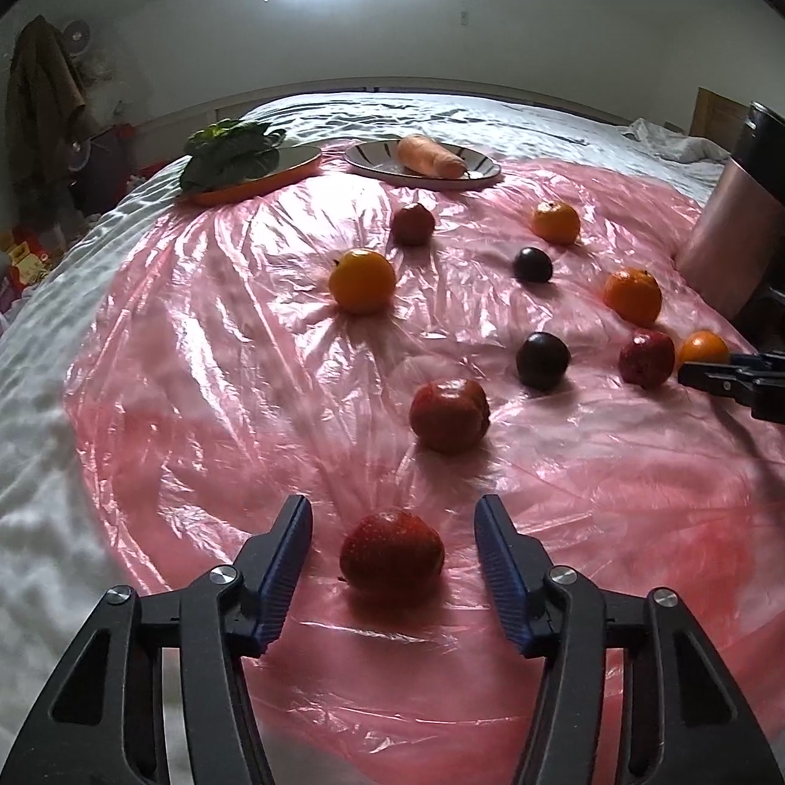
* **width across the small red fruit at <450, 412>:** 1.2 in
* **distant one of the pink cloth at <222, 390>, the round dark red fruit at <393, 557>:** the pink cloth
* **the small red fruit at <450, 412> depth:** 5.5 in
